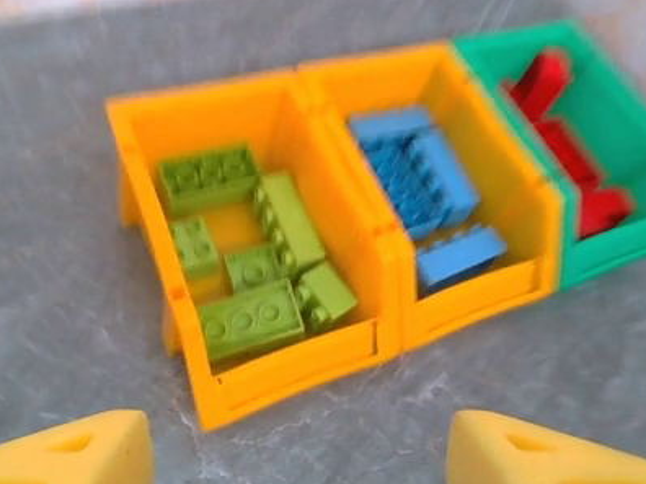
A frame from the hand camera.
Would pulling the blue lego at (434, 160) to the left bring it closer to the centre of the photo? yes
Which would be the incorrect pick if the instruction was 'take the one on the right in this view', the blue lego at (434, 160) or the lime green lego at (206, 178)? the lime green lego
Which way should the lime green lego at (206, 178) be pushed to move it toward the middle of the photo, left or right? right
